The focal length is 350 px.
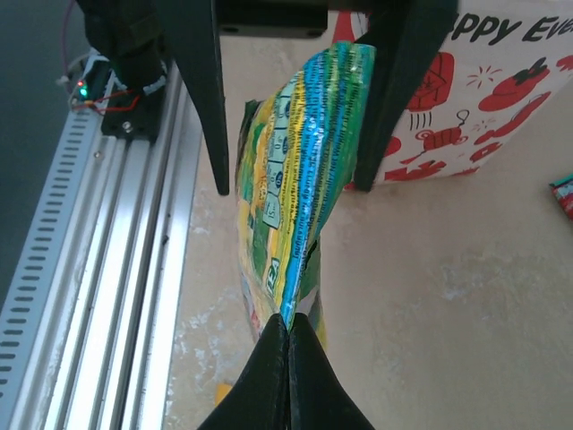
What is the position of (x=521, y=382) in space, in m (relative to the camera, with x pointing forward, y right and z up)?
(0.367, 0.249, -0.178)

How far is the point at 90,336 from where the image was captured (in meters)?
0.354

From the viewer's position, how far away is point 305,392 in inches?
2.30

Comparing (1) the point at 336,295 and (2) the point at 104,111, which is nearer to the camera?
(1) the point at 336,295

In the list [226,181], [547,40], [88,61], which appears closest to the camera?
[226,181]

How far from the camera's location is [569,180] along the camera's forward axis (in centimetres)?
45.8

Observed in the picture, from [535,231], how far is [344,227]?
24.8 centimetres

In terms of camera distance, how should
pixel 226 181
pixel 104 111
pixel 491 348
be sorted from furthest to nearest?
pixel 104 111 > pixel 491 348 > pixel 226 181

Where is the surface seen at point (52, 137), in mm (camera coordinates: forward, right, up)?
(446, -296, 96)

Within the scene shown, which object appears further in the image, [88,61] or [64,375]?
[88,61]

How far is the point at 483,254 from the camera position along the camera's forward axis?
0.425 metres

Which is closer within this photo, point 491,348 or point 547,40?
point 547,40

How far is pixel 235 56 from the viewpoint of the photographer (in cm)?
52.7

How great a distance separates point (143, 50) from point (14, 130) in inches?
7.73

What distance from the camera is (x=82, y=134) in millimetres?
450

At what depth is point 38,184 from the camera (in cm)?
41.7

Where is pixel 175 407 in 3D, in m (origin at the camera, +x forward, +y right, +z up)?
(0.333, -0.104, -0.185)

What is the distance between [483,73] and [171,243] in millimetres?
341

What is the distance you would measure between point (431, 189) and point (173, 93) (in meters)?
0.373

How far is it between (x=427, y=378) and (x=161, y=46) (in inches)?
21.03

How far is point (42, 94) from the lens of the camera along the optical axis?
1.548 ft

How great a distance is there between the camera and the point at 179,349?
1.164 ft

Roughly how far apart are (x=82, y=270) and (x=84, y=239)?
0.037 m
